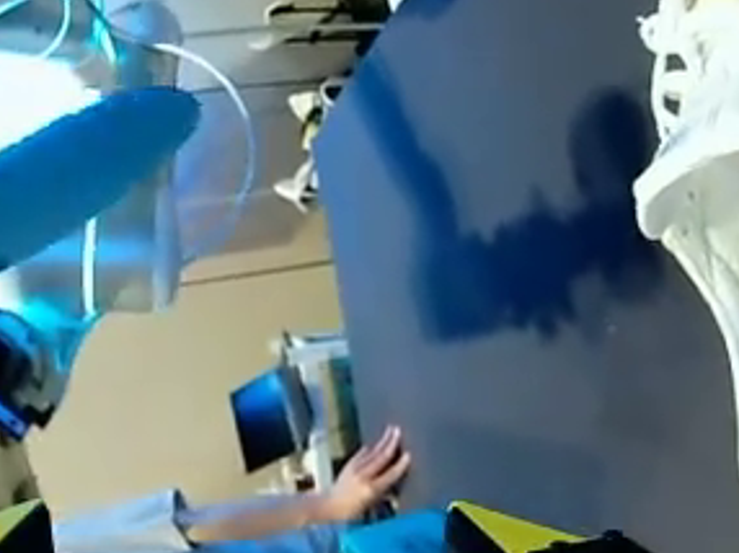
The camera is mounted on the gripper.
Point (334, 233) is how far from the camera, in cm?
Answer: 102
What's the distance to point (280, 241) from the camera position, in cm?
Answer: 234
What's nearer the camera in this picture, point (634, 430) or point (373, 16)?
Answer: point (634, 430)
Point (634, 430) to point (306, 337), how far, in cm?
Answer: 163
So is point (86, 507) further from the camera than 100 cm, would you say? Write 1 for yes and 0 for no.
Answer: 1
